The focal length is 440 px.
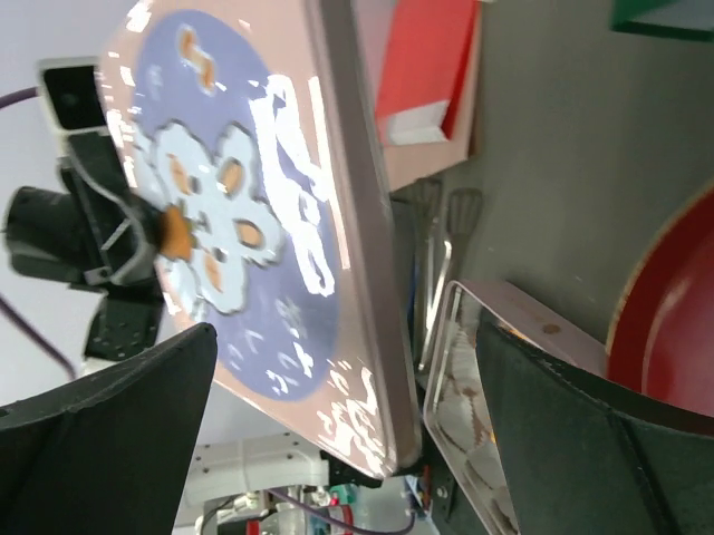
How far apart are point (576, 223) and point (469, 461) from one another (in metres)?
0.262

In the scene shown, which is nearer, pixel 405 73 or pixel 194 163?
pixel 194 163

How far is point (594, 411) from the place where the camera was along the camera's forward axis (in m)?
0.078

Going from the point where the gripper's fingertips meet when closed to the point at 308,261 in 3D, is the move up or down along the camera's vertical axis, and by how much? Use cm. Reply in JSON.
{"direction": "up", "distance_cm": 2.3}

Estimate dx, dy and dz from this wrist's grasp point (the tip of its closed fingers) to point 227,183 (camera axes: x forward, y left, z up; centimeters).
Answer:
(1.6, 4.6, 5.3)

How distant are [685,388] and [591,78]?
0.784 feet

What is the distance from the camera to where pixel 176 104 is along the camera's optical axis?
0.571 feet

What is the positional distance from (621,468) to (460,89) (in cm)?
51.9

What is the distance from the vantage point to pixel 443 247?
0.569 metres

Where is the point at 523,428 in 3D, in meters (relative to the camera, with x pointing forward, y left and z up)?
(0.110, -0.042, -0.040)

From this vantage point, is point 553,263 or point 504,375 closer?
point 504,375

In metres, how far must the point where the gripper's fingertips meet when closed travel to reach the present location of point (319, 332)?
0.009

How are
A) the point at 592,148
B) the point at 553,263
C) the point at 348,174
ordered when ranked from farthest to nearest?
the point at 553,263 > the point at 592,148 > the point at 348,174

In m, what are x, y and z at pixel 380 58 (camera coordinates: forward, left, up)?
(0.793, -0.044, 0.388)

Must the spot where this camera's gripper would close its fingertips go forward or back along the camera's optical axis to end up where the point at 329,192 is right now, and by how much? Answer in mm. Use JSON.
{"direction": "back", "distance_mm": 26}

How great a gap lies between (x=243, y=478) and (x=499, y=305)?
37.8cm

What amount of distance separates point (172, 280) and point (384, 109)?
24.14 inches

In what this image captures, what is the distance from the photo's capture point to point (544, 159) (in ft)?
1.300

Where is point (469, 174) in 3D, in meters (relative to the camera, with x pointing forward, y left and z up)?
(0.520, -0.134, 0.115)

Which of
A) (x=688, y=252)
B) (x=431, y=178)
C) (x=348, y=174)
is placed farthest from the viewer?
(x=431, y=178)

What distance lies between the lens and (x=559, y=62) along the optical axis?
1.243 feet

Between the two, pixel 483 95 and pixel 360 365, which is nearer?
pixel 360 365

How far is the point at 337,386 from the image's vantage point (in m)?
0.152

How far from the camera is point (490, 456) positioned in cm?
43.2

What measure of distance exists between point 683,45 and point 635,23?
0.068 metres

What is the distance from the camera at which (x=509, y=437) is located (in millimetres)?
119

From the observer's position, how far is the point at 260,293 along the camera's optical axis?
173 millimetres
